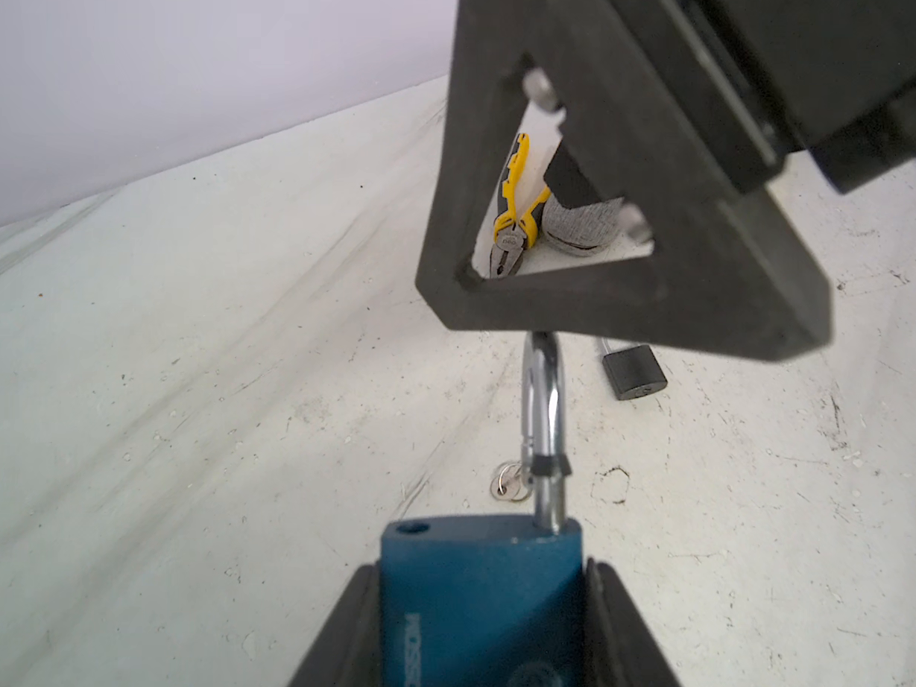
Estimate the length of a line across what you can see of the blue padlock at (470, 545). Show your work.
Physical size: about 3.6 cm
Endpoints: (380, 546), (581, 544)
Size in the image = sqrt((581 - 380)^2 + (546 - 544)^2) = 201 px
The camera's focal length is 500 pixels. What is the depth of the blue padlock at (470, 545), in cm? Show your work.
Distance = focal length * physical size / size in the image = 500 * 3.6 / 201 = 9.0 cm
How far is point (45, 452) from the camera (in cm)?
32.0
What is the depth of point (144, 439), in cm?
32.1
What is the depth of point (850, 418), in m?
0.301
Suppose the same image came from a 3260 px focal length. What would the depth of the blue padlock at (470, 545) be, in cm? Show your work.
Distance = focal length * physical size / size in the image = 3260 * 3.6 / 201 = 58.4 cm
